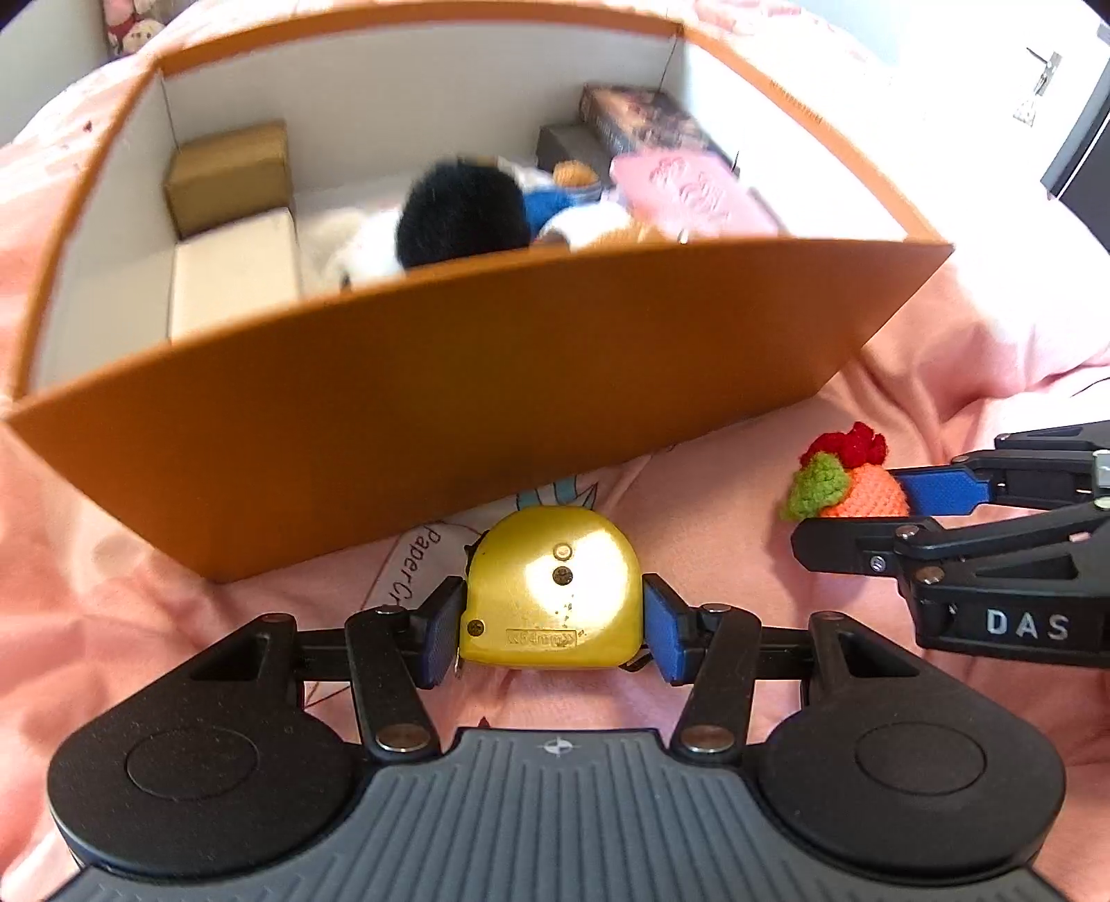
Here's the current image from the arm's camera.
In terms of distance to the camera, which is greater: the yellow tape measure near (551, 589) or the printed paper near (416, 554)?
The printed paper.
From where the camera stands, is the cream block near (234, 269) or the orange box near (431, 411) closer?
The orange box.
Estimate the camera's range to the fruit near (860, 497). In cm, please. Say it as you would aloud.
Sixteen centimetres.
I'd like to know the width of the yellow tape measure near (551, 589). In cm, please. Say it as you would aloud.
Five centimetres.
